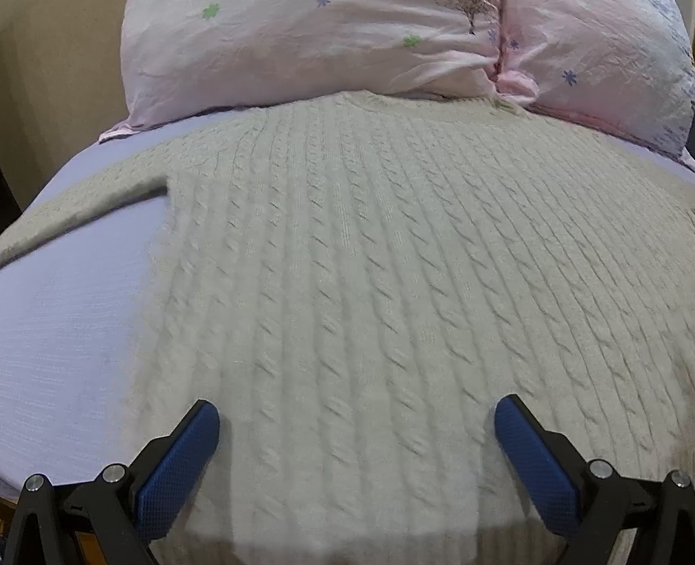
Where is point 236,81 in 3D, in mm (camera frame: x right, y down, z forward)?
(-123, -228, 315)

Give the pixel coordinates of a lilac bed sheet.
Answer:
(46,343)

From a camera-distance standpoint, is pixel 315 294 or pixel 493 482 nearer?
pixel 493 482

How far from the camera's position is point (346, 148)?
0.796ft

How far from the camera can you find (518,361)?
12.0 cm

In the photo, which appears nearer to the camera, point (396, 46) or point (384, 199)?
point (384, 199)

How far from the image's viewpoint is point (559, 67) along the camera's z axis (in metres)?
0.330

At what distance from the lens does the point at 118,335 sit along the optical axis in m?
0.141

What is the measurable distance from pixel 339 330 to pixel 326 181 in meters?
0.113

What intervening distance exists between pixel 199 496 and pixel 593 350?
16.9 centimetres

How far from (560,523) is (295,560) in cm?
7.7

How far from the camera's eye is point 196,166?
0.232 meters

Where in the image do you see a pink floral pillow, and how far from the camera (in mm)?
[402,35], 305 mm

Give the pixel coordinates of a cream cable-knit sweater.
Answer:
(358, 278)

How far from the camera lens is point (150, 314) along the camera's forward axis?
13.8 cm

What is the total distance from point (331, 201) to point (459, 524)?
0.171 metres

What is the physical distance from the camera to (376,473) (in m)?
0.095

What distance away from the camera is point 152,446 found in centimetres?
7.6

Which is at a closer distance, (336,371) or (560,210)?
(336,371)

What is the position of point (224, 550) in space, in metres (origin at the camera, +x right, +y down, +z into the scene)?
(-0.040, 0.083, 0.076)
